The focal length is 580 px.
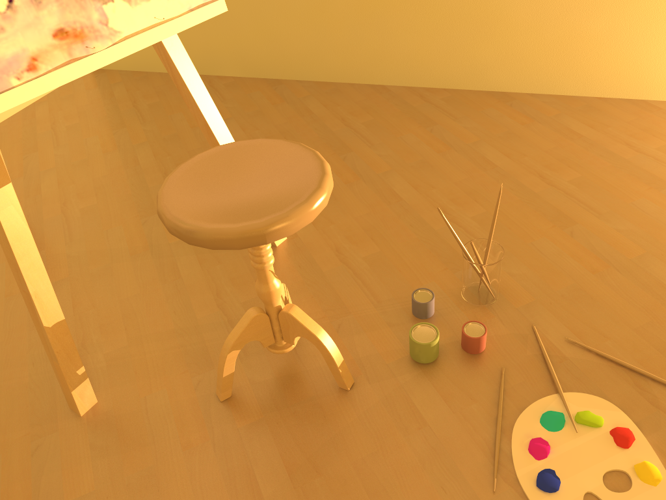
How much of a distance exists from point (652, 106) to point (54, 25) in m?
2.17

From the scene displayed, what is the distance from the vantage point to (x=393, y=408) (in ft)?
4.37

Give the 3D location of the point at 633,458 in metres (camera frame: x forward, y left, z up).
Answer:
(1.17, -0.61, -0.42)

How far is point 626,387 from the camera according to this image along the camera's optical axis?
1311mm

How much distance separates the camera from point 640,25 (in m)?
2.19

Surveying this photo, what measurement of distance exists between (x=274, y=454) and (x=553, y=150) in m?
1.51

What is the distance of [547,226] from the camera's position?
178 centimetres

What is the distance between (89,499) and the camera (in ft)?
4.05

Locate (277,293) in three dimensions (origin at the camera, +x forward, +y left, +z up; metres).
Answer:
(1.29, 0.12, -0.10)

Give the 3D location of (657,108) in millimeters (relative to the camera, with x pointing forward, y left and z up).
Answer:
(2285, -1287, 560)

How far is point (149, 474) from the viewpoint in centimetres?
126

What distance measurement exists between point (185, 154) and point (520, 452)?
5.75 ft

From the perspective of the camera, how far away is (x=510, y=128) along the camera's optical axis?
2282 millimetres

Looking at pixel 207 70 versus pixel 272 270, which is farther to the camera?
pixel 207 70

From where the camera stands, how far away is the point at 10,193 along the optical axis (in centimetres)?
120

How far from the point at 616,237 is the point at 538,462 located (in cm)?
82

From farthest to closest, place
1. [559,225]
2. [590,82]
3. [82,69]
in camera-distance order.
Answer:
[590,82] → [559,225] → [82,69]

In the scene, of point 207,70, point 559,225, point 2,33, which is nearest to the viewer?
point 2,33

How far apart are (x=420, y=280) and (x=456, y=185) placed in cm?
51

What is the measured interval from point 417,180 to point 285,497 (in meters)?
1.22

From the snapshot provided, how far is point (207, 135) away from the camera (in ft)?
5.26

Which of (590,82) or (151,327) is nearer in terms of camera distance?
(151,327)
